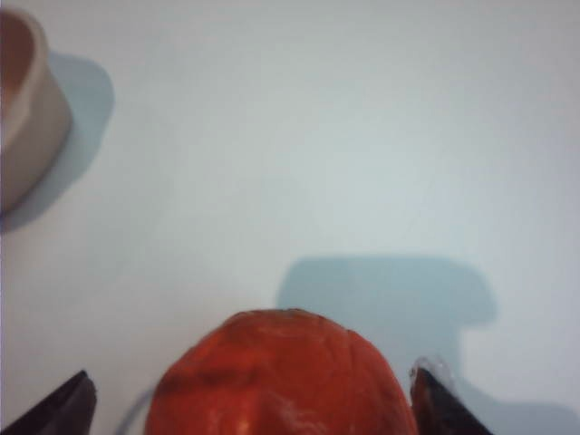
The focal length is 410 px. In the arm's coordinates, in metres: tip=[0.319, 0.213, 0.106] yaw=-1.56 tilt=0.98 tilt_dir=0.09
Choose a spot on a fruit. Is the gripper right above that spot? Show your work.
Fruit: at (282, 375)
Spot straight below the gripper: (256, 376)
Error right in the picture ~ 0.006 m
Error up in the picture ~ 0.000 m
Picture right, in the arm's axes = (cos(yaw), sin(yaw)) = (cos(-1.56), sin(-1.56)) = (0.011, -1.000)
Picture up, in the arm's axes = (-sin(yaw), cos(yaw)) = (1.000, 0.011)
Move = error right * picture right + error up * picture up = 0.006 * (0.011, -1.000) + 0.000 * (1.000, 0.011) = (0.000, -0.006) m
New position = tip + move = (0.319, 0.213) + (0.000, -0.006) = (0.319, 0.207) m
Length of the move = sqrt(0.000**2 + (-0.006)**2) = 0.006 m
Lined up (within 0.02 m)? 0.006 < 0.02, so yes
